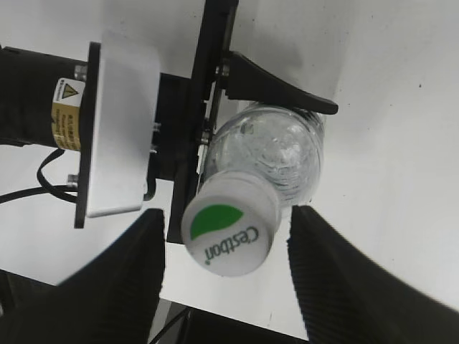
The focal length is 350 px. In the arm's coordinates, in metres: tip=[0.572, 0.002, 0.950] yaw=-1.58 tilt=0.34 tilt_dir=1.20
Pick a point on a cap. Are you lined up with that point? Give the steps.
Cap: pixel (227, 233)
Going straight down, the gripper lands at: (228, 231)
Offset right in the picture ≈ 0.000 m
Offset up in the picture ≈ -0.001 m
Picture right, in the arm's axes = (cos(yaw), sin(yaw)) = (cos(-1.58), sin(-1.58)) = (-0.009, -1.000)
Picture up, in the arm's axes = (-sin(yaw), cos(yaw)) = (1.000, -0.009)
Move = offset right · picture right + offset up · picture up = 0.000 · (-0.009, -1.000) + (-0.001) · (1.000, -0.009) = (-0.001, 0.000) m
Goal = tip + move = (0.572, 0.002) + (-0.001, 0.000) = (0.571, 0.002) m
Distance to move = √((-0.001)² + 0.000²) = 0.001 m
Lined up (within 0.02 m)? 0.001 < 0.02, so yes
